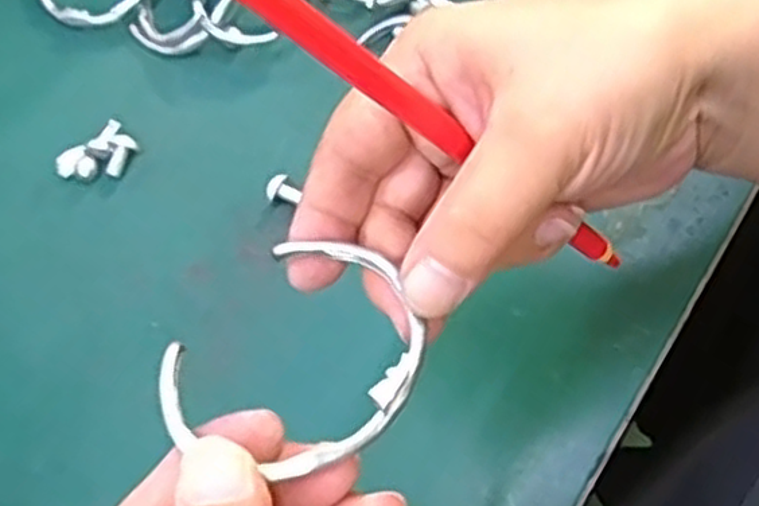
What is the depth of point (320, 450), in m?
0.210
